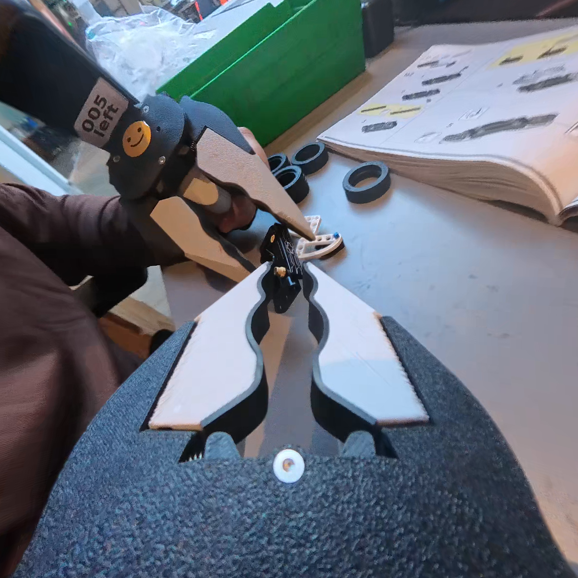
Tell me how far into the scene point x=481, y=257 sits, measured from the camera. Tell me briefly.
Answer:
Measured from the camera, point x=481, y=257 is 7.0 inches away.
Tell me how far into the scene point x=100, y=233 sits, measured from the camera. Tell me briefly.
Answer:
Measured from the camera, point x=100, y=233 is 13.3 inches away.
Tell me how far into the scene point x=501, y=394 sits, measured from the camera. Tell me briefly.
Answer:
Measured from the camera, point x=501, y=394 is 5.3 inches away.
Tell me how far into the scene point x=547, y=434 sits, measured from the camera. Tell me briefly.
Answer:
Measured from the camera, point x=547, y=434 is 4.7 inches away.
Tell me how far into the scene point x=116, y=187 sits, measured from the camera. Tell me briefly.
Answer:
Measured from the camera, point x=116, y=187 is 7.7 inches away.
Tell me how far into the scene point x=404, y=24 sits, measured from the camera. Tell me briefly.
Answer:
Measured from the camera, point x=404, y=24 is 16.7 inches away.
